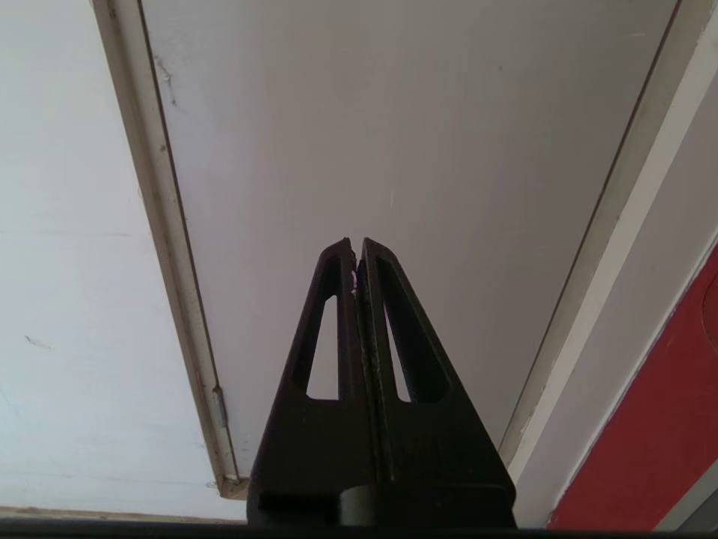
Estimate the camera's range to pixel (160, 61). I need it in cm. Around 48.6 centimeters
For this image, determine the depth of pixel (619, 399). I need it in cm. Around 75.8 centimeters
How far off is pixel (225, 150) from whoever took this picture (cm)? Around 55.0 centimeters
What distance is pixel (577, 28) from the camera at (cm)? Around 48.7 centimeters
